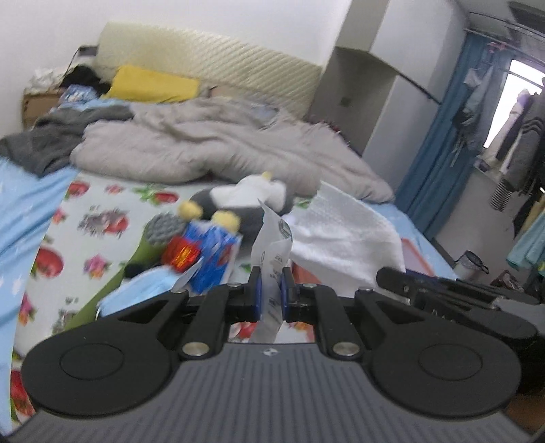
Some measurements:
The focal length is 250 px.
The distance between the lens and the point at 212,40 is 154cm.
From the viewpoint of this photo, the point at 159,94 is 142cm away.
In the comparison between the point at 268,185 and the point at 318,58, the closer to the camera is the point at 268,185.
The z-distance from the camera to the point at 443,310 is 11cm.
From the point at 443,310 to the point at 353,174 it is 108cm.
